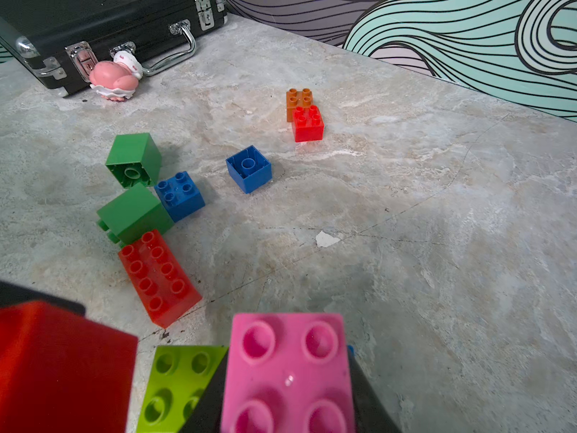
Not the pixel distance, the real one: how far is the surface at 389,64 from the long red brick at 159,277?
around 16.7 in
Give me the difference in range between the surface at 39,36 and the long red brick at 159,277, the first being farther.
around 3.8 in
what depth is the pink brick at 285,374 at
around 2.5 in
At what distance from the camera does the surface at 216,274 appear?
around 7.5 in
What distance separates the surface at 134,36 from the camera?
around 13.5 in
